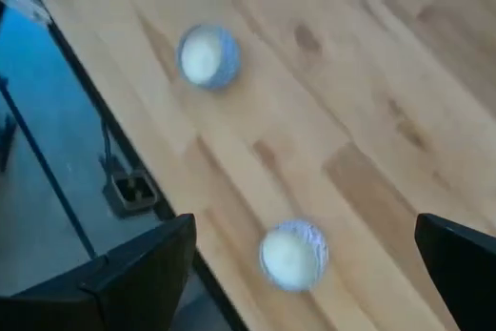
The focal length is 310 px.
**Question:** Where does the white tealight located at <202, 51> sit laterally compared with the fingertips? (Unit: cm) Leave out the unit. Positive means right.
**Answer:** -9.2

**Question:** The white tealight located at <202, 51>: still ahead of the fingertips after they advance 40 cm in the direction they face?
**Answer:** No

